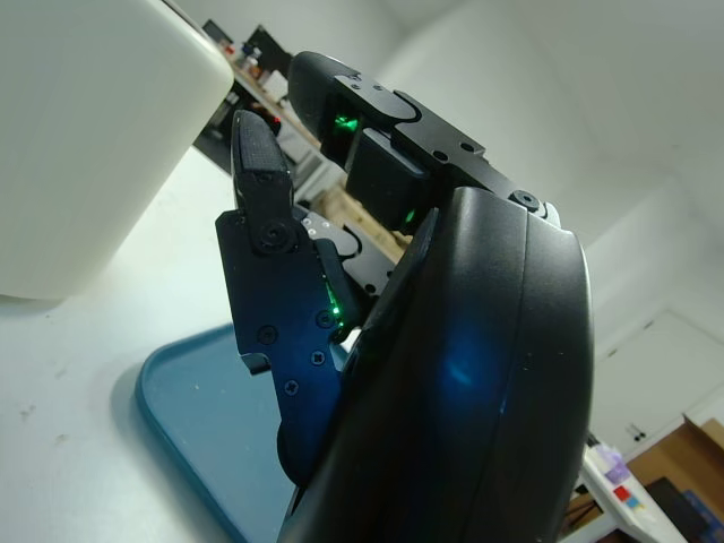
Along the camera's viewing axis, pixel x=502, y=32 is ten feet out.
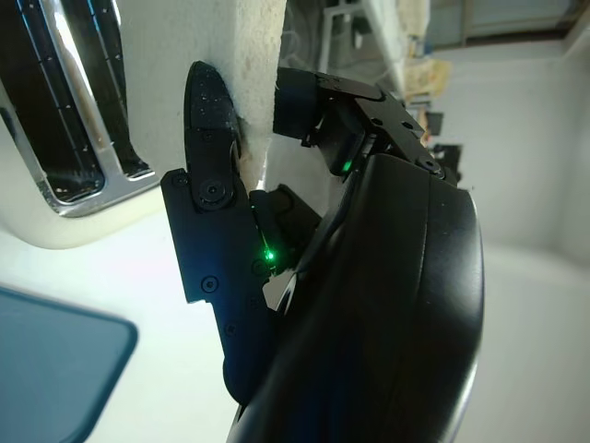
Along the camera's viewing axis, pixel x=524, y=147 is twelve feet out.
